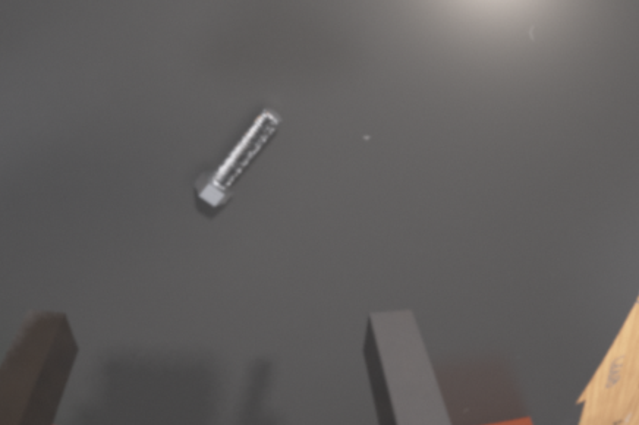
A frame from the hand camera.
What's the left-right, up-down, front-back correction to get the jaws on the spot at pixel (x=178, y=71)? left by 2.1 cm, then up by 2.3 cm, then forward by 10.4 cm
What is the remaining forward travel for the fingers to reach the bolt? approx. 9.3 cm
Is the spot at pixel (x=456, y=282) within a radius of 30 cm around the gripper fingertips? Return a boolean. true
